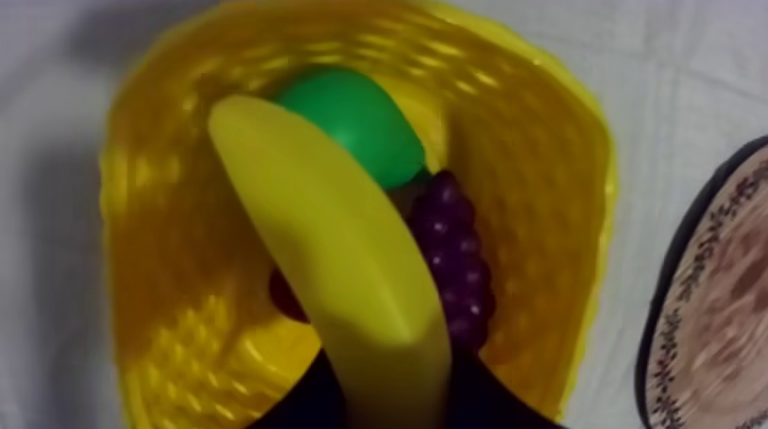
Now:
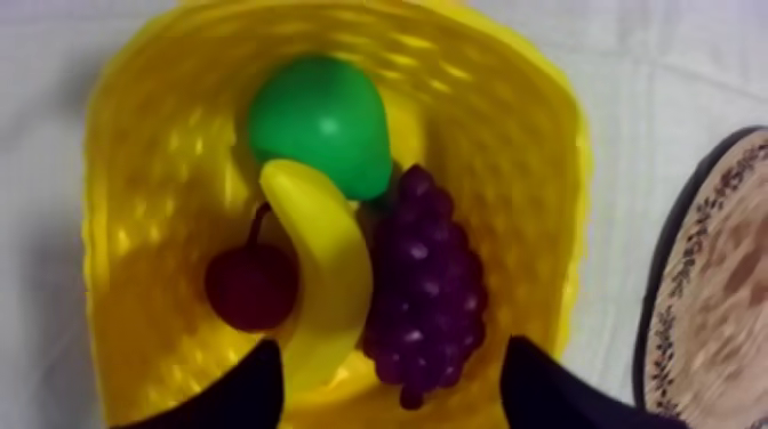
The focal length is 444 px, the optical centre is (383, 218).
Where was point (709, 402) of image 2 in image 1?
[707, 399]
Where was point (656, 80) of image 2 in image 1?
[680, 84]
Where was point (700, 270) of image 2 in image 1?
[708, 275]
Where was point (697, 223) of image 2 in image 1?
[710, 230]
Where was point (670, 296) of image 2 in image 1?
[678, 299]
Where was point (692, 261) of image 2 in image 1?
[701, 266]
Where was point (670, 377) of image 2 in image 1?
[671, 374]
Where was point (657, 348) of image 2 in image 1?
[661, 348]
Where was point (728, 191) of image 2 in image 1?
[742, 199]
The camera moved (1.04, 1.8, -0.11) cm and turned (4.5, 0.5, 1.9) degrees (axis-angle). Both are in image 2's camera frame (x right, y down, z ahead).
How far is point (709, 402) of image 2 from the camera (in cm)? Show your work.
Match in image 1: (707, 399)
Lens distortion: too large to triangulate
Depth ≈ 29.1 cm
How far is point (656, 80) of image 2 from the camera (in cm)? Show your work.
Match in image 1: (680, 84)
Lens distortion: too large to triangulate
Depth ≈ 26.8 cm
